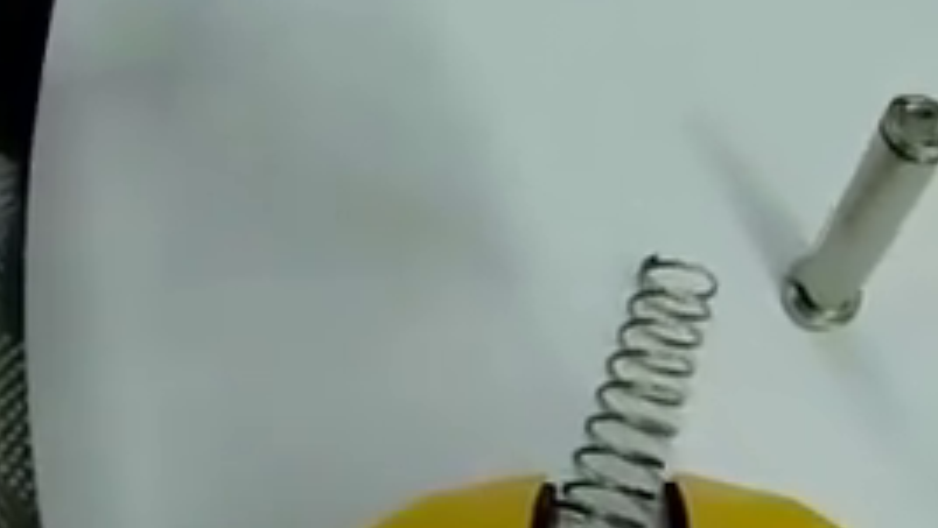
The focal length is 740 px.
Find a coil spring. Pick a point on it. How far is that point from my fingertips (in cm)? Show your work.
Where the fingertips would meet: pixel (602, 502), depth ≈ 12.5 cm
Coil spring: pixel (617, 470), depth ≈ 12.6 cm
Forward = object depth - fingertip depth = 12.6 - 12.5 = 0.1 cm
Right of the fingertips ≈ 0.3 cm
Down from the fingertips ≈ -0.7 cm
Distance = √(forward² + right² + down²) = √(0.1² + 0.3² + (-0.7)²) = 0.8 cm
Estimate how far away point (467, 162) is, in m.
0.17
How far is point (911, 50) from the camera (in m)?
0.19
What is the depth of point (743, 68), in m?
0.19
